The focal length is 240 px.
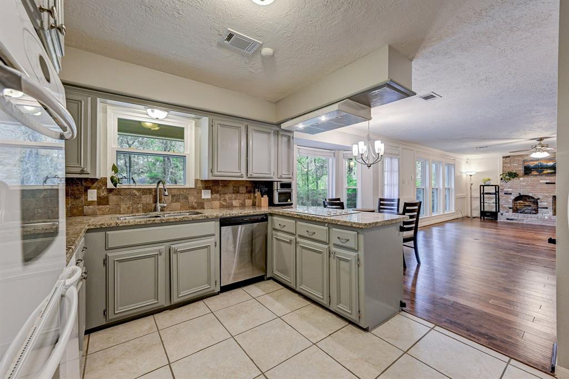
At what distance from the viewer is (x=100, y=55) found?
2.37m

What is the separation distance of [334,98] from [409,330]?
2.35 m

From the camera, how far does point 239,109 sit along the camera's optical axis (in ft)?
10.8

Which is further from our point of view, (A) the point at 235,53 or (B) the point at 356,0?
(A) the point at 235,53

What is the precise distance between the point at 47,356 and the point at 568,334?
2585 mm

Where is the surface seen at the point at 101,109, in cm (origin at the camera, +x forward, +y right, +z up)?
(263, -196, 86)

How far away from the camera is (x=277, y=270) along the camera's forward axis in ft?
9.92

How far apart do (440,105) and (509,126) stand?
2.58 m

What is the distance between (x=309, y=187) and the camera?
5160 mm

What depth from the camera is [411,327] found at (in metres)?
2.13

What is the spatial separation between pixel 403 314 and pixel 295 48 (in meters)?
2.71

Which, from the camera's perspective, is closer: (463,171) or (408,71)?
(408,71)

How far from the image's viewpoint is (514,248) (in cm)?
484

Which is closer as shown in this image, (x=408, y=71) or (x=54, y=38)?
(x=54, y=38)

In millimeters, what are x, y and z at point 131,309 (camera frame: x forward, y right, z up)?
(2201, -1380, -1084)

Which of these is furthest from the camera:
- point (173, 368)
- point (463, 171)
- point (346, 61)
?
point (463, 171)

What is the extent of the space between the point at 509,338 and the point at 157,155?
12.7 feet

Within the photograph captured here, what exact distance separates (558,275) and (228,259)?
2.72 m

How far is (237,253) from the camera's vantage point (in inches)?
113

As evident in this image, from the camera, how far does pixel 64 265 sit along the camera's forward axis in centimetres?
91

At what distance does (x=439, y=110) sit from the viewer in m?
4.04

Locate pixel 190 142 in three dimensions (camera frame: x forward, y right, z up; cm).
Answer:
(322, -124, 62)

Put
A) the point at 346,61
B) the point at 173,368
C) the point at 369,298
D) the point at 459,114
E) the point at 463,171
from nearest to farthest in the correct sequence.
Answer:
the point at 173,368 → the point at 369,298 → the point at 346,61 → the point at 459,114 → the point at 463,171
